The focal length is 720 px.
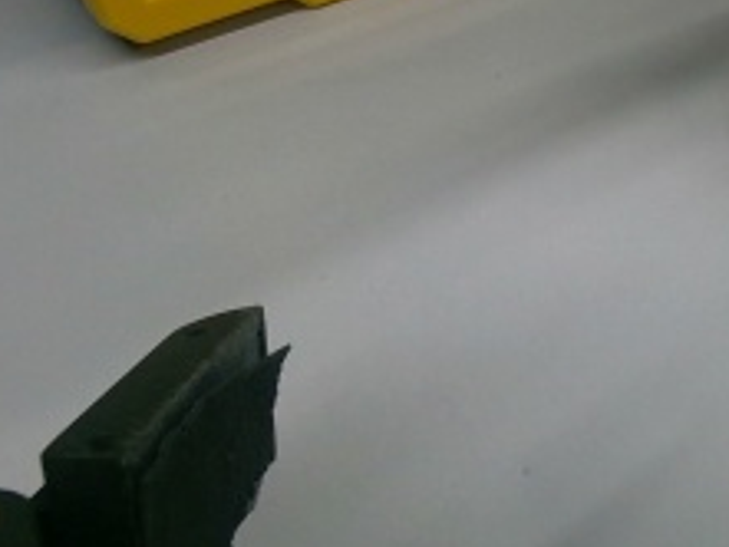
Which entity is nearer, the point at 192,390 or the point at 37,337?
the point at 192,390

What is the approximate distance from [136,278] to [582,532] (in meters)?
0.143

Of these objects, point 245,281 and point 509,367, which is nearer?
point 509,367

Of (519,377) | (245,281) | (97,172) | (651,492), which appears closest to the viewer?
(651,492)

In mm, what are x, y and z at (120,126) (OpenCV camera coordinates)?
(-81, -49, 261)

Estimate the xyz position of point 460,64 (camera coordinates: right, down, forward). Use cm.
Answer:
(3.8, -8.1, 27.7)

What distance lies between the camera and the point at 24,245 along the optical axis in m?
0.230

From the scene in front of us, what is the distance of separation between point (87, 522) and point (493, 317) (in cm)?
15.3

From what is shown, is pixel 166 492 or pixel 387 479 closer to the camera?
pixel 166 492

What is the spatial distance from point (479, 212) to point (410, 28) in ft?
0.334

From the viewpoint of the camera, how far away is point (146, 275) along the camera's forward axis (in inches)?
8.70

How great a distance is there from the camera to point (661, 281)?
0.209 m

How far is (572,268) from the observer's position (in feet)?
0.705

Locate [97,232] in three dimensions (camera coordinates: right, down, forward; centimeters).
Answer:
(-7.9, -1.2, 23.2)

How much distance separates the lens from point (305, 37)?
289mm

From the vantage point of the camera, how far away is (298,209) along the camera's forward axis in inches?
9.22

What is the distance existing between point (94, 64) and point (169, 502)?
0.812ft

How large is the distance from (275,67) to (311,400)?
0.141 meters

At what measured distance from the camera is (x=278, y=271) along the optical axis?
0.719 ft

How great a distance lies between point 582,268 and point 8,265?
6.66 inches

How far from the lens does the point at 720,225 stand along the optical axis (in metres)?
0.222

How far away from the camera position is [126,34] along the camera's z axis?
270 mm

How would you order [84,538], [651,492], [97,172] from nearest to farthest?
[84,538] → [651,492] → [97,172]
